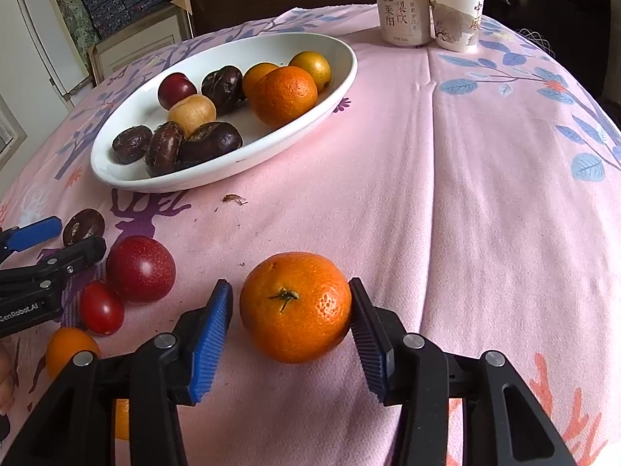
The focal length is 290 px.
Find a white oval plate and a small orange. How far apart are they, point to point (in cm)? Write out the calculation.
White oval plate: pixel (140, 109), depth ≈ 28.4 cm
Small orange: pixel (296, 299), depth ≈ 9.4 cm
Gap in the image plane ≈ 22.8 cm
Depth gap = 28.4 − 9.4 = 19.0 cm
Total distance = √(gap in the image plane² + depth gap²) = √(22.8² + 19.0²) = 29.7 cm
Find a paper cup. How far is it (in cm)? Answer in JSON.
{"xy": [457, 3], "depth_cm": 20.3}
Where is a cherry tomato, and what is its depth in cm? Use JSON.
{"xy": [101, 309], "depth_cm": 12.9}
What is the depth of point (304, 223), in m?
0.158
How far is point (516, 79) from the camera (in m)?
0.187
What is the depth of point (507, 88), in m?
0.185
